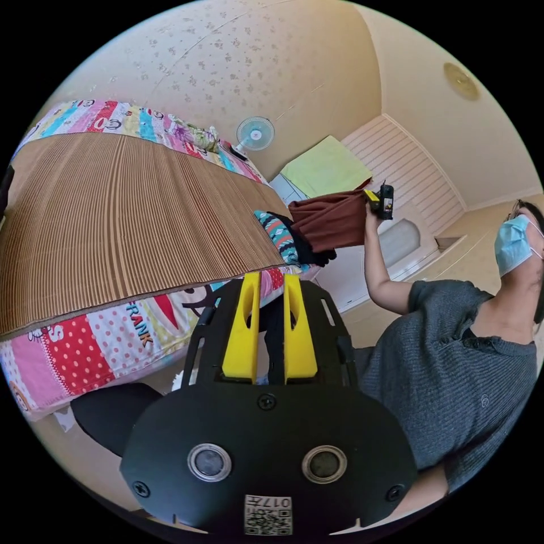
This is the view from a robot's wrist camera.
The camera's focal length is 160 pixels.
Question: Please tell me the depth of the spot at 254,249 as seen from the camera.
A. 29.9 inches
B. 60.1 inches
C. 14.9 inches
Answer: A.

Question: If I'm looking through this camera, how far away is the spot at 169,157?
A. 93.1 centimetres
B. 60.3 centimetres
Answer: B.

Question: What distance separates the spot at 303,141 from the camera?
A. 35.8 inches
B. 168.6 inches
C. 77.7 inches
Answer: C.

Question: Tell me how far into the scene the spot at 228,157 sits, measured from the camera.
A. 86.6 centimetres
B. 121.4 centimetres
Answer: B.

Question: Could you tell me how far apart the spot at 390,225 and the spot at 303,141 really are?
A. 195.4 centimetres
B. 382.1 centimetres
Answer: A.

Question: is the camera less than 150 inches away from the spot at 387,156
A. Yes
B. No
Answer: A.

